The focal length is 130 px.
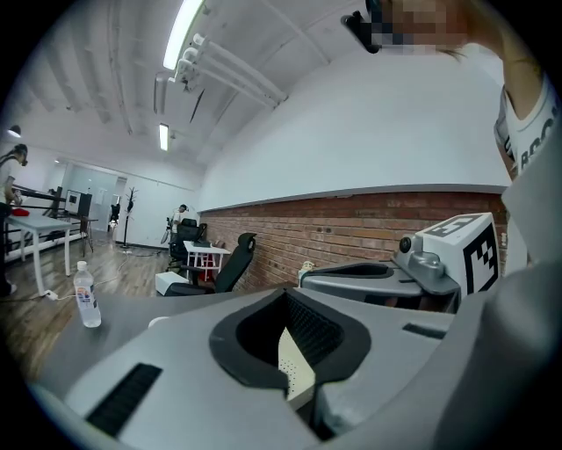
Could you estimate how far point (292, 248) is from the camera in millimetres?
1074

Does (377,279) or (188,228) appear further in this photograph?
(188,228)

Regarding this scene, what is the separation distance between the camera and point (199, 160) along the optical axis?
384.5 centimetres

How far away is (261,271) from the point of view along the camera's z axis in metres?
1.313

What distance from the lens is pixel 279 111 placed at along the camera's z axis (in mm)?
1387

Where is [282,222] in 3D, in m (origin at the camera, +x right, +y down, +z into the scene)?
(0.007, -0.001, 1.212)

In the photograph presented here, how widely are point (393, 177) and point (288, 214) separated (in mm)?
830

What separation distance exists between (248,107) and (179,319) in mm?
2788

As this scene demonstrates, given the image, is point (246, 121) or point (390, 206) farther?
point (246, 121)

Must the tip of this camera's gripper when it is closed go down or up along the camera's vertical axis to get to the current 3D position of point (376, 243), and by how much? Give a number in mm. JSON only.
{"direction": "down", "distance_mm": 60}

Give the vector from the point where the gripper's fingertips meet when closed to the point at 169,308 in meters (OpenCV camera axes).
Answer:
(-0.460, 0.296, 0.276)

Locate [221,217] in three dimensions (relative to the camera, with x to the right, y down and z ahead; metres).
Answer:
(-1.151, -0.103, 2.429)

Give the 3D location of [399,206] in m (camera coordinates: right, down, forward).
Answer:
(0.640, -0.087, 0.583)

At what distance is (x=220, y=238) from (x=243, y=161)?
1.401 meters

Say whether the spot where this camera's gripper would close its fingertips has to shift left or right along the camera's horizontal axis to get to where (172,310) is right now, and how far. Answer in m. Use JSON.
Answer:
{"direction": "left", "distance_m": 0.443}

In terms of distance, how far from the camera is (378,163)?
1.879ft

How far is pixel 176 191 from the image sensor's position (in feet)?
11.980

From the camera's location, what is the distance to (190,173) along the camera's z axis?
3.895 metres

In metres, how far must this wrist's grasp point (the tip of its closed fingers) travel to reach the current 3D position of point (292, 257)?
0.979

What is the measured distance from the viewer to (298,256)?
1.025 metres

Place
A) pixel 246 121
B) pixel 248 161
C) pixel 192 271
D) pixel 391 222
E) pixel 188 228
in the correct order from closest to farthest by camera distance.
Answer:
pixel 391 222, pixel 192 271, pixel 248 161, pixel 246 121, pixel 188 228

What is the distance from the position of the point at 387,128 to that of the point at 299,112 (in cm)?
89.8

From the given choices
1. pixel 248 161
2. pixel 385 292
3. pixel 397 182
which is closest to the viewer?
pixel 385 292

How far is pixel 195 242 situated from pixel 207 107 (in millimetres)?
2501

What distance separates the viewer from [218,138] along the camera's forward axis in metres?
2.741

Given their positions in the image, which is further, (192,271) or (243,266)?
(192,271)

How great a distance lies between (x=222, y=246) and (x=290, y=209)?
152.3 cm
